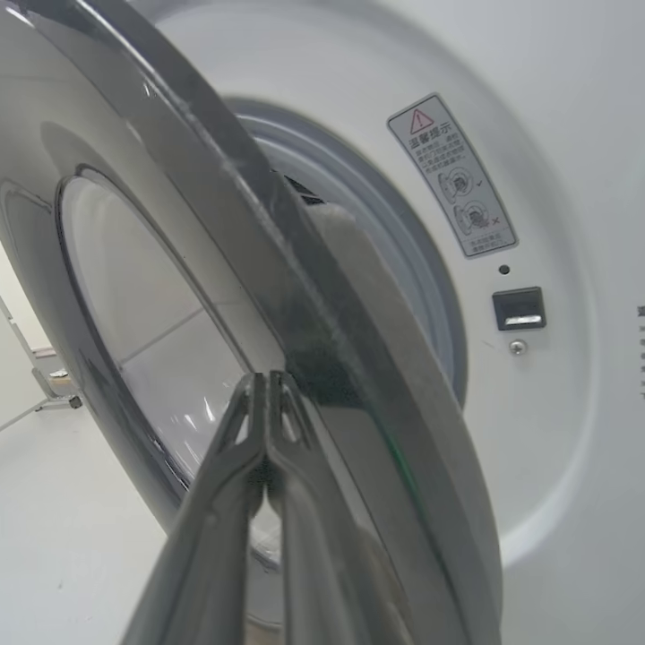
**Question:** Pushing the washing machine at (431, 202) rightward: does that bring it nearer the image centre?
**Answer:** no

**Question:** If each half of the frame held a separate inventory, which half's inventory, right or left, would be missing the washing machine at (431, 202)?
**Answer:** left

